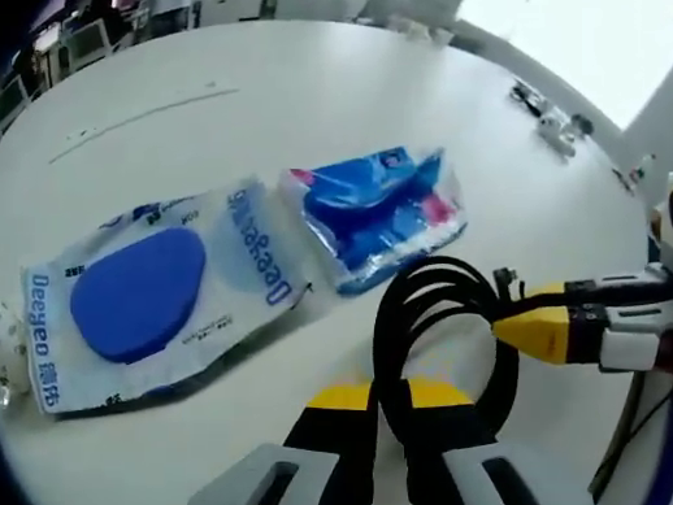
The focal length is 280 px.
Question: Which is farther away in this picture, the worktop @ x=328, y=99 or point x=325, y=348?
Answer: The worktop @ x=328, y=99.

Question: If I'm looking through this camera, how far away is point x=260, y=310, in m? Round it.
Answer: Around 0.14 meters.

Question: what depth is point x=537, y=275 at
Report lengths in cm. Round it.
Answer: Around 21 centimeters.

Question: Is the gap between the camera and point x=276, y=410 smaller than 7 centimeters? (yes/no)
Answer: No.

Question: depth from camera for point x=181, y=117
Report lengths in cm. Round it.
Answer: Around 25 centimeters.

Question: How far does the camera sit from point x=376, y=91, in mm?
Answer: Around 357 millimeters.

